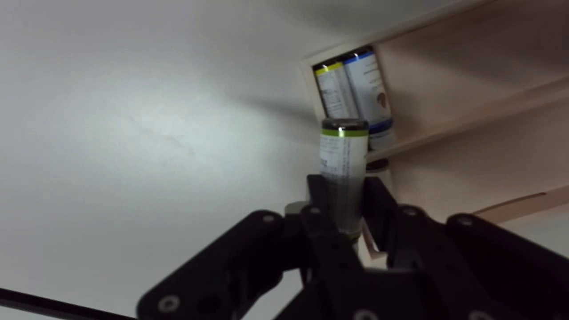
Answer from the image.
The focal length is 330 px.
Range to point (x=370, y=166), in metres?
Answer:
Maybe 0.263 m.
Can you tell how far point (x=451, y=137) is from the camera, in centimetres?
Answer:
That's 27.5 cm.
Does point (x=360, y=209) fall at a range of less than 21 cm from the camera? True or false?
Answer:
true
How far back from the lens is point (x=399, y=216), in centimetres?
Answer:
12.6 cm from the camera.
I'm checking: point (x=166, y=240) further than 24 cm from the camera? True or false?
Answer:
true
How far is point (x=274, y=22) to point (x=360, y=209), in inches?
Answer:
Estimated: 6.6 in.
